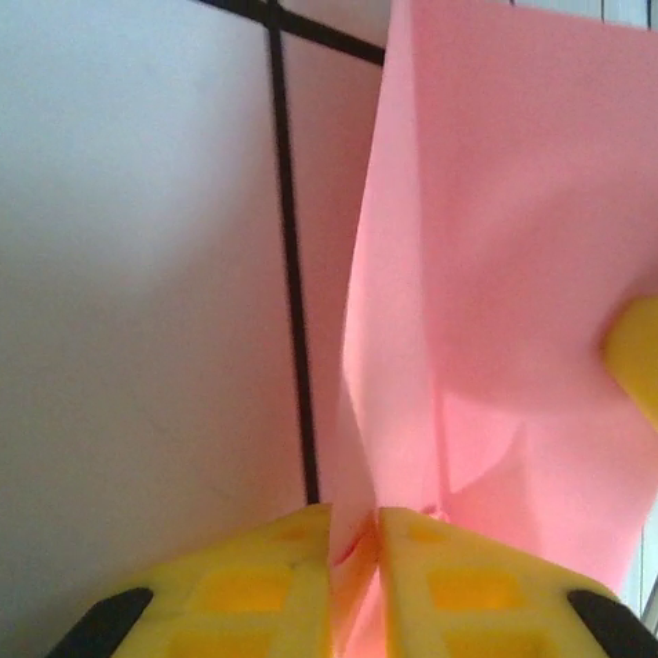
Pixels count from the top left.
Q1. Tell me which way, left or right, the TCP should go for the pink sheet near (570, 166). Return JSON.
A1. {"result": "right"}

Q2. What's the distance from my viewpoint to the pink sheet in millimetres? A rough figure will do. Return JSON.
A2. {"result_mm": 113}

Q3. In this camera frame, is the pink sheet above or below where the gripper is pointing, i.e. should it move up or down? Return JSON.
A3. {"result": "up"}

